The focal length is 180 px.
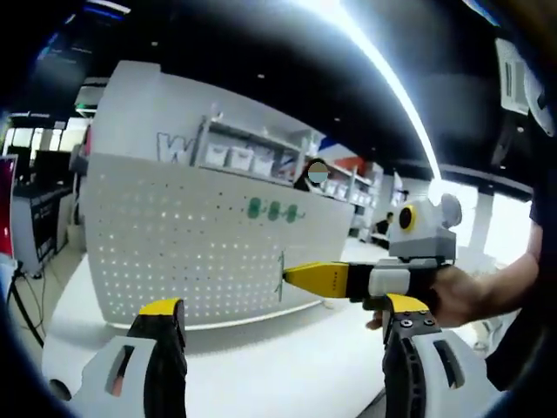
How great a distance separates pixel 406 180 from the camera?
4.73 metres

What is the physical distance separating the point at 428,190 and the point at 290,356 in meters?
5.75

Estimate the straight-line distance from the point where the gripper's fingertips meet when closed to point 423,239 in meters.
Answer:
0.14

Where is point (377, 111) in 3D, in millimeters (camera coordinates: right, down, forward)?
(1630, -1719, 2502)

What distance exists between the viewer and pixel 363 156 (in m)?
4.47

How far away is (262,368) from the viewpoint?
29.1 cm

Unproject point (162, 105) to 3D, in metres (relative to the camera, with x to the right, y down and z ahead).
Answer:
(-1.717, -1.544, 1.924)

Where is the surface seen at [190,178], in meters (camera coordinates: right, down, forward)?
(-0.160, -0.060, 0.293)

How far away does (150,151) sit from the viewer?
2035 mm

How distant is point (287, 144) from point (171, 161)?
176.0 cm

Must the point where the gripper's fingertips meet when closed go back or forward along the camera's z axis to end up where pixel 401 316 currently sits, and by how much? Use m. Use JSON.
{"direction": "back", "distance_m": 0.052}

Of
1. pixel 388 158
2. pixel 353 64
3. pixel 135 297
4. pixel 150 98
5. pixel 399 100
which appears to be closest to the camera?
pixel 135 297

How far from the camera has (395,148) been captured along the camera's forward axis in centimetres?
355.4

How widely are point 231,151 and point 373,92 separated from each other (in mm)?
2228

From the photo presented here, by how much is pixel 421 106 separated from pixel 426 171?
3032mm

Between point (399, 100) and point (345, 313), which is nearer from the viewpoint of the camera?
point (345, 313)

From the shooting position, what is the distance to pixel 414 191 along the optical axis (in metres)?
4.46

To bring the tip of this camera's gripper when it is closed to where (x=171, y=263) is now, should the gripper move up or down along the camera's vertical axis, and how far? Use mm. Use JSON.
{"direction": "down", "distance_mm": 46}

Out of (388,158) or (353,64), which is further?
(388,158)

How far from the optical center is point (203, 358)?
27.4 centimetres

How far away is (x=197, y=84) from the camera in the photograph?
212.5cm

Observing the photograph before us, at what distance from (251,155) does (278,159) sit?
1058mm

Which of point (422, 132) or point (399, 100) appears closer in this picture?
point (399, 100)

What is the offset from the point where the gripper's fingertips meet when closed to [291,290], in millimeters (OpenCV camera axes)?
(34, 178, 389)

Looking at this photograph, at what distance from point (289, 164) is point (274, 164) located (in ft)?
0.98

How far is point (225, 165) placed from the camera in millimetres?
2196

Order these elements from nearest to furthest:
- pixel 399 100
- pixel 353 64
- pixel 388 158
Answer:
pixel 353 64 → pixel 399 100 → pixel 388 158
